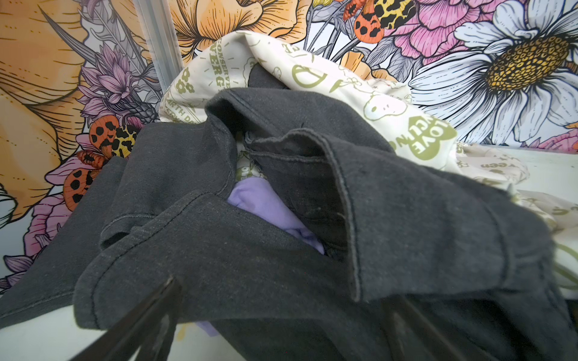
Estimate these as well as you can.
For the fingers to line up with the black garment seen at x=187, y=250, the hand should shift 2.4 inches to the left.
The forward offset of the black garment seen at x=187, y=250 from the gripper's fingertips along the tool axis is 1.4 inches.
